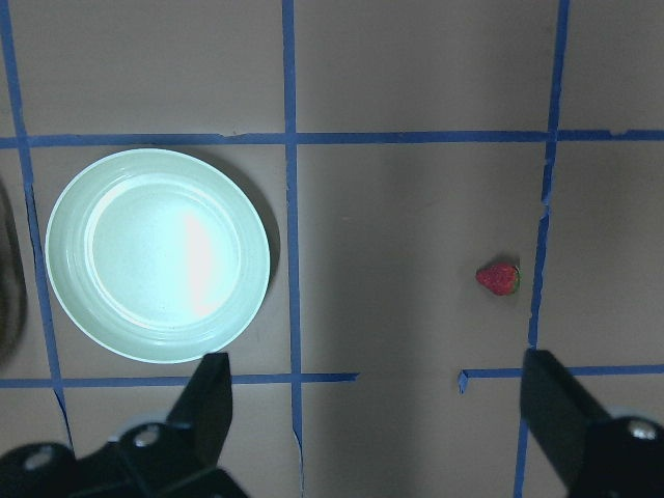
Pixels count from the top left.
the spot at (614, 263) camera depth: 47 centimetres
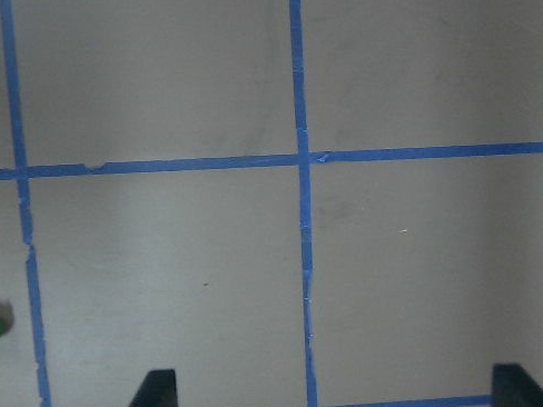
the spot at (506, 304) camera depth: 48 centimetres
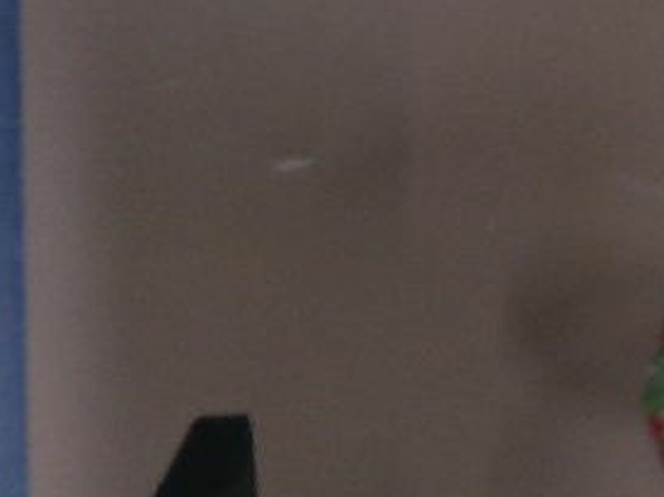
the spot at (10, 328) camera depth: 21 centimetres
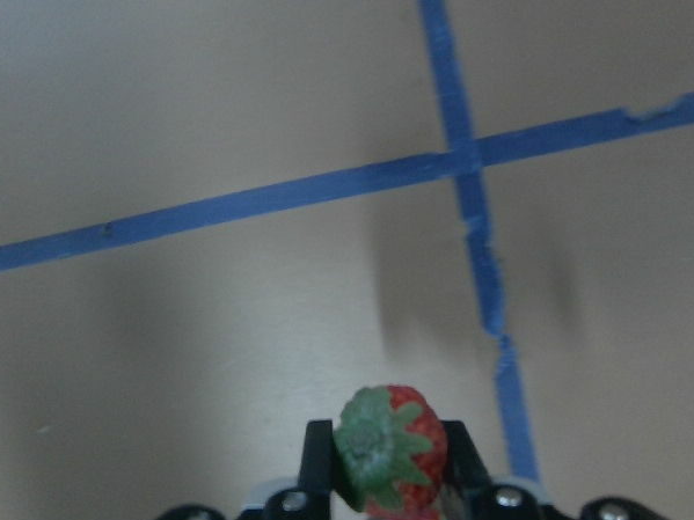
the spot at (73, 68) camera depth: 20 centimetres
